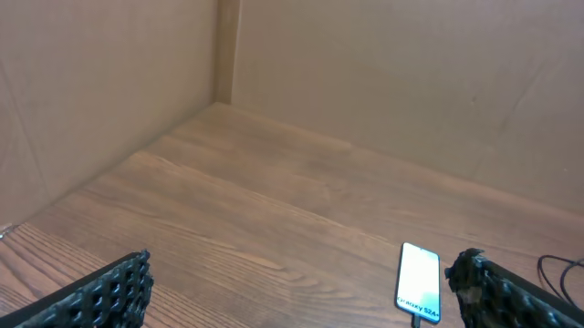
> Need depth of pixel (x=87, y=36) from the camera. (Unit: inches)
21.3 in
> Guess how far pixel (x=390, y=267) is from the lens. (Unit: inches)
22.9 in
> Checking: how far is pixel (x=522, y=55) from my camera right now in inches?
28.2 in
> What is the depth value of pixel (x=452, y=224) in inches?
28.1 in
> When you look at this photo, can you tell me which of the two, pixel (x=128, y=107) or pixel (x=502, y=183), is positioned farther away from the camera that took it?
Pixel (x=502, y=183)
> Estimate the true distance between pixel (x=494, y=200) and pixel (x=87, y=36). (Unit: inches)
41.2 in
> What is the distance between the camera and pixel (x=494, y=200) in inches?
32.6 in
> How far are pixel (x=390, y=267) and pixel (x=128, y=107) from each other in inches?
26.8 in
